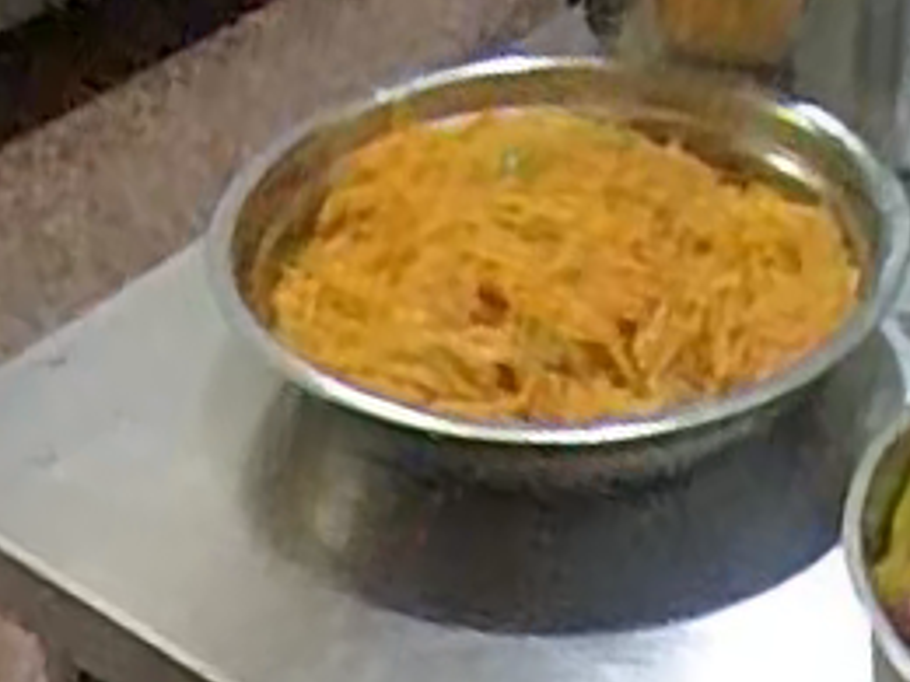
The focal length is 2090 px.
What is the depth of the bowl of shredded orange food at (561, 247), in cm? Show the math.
Edge pixels: (213, 216), (883, 325)
Physical size ≈ 26.1 cm
Apparent size = √((883 - 213)² + (325 - 216)²) = 679 px
Depth = focal length × physical size / apparent size = 2090 × 26.1 / 679 = 80.3 cm
